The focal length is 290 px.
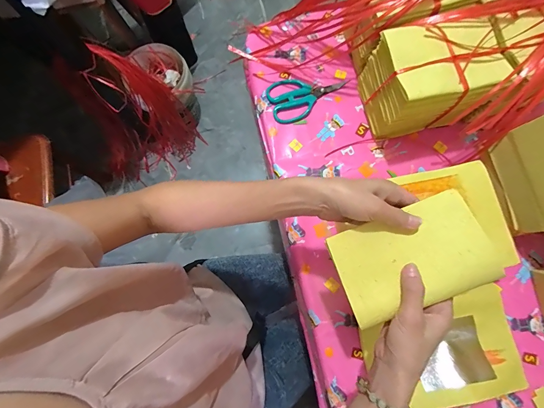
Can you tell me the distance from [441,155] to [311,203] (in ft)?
1.09

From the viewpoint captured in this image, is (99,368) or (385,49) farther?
(385,49)

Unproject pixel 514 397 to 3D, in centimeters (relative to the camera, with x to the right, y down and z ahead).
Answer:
(35.4, 28.3, 42.5)

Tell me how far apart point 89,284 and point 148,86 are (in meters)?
0.96

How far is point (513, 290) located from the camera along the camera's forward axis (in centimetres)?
46.3

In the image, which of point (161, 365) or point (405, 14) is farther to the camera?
point (405, 14)

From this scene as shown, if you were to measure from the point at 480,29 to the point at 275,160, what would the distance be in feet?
1.14

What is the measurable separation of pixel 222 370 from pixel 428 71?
0.48 metres

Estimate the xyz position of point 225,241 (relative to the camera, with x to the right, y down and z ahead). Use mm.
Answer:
(-204, 160, 1259)

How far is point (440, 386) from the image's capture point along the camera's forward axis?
414mm

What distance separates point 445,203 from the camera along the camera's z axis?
331mm

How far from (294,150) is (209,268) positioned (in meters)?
0.30

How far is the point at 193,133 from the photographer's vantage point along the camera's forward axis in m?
1.29

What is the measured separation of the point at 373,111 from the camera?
0.51 m

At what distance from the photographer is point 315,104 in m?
0.53

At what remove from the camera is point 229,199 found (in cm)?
35.1

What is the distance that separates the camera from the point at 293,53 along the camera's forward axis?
56.3cm

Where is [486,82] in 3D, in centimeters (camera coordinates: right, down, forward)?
(29.9, -16.9, 40.4)

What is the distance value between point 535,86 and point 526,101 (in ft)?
0.07

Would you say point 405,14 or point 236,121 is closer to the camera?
point 405,14

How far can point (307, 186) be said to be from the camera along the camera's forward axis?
1.039 feet

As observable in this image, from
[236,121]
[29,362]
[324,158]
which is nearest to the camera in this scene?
[29,362]

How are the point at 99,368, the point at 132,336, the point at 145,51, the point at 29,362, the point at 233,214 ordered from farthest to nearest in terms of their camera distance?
the point at 145,51 > the point at 233,214 > the point at 132,336 > the point at 99,368 > the point at 29,362
